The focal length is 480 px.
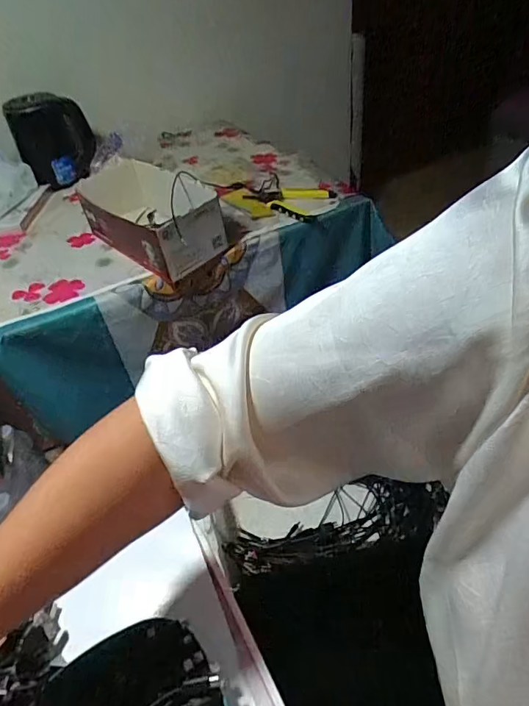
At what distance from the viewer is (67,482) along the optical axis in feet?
0.950

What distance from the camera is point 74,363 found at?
74.1cm

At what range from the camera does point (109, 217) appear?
0.743 meters

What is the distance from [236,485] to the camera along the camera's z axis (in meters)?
0.323

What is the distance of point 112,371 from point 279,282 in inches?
13.16

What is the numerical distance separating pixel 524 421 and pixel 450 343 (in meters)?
0.047

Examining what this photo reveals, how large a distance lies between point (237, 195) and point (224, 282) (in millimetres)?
201

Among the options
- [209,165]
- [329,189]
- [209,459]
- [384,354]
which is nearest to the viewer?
[384,354]

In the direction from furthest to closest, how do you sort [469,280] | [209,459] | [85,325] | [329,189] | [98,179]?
[329,189]
[98,179]
[85,325]
[209,459]
[469,280]

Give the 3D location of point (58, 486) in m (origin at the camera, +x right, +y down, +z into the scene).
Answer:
(-0.125, 0.081, 0.288)

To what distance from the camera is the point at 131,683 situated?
357 mm

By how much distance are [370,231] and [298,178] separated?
0.198 m

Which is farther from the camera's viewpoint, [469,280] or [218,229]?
[218,229]

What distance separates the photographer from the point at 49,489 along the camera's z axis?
28.7 centimetres

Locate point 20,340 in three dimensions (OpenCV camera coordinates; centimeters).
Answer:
(-34.8, -1.7, 67.8)

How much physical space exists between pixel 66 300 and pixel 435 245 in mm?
621

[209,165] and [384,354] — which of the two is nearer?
[384,354]

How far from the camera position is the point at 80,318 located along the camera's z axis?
0.706 m

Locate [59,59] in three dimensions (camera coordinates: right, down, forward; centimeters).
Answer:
(-36.3, -51.7, 84.0)

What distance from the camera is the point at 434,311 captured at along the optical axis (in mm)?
228

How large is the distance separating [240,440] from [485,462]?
0.135 metres

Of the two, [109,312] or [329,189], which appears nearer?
[109,312]

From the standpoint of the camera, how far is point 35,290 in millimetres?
750
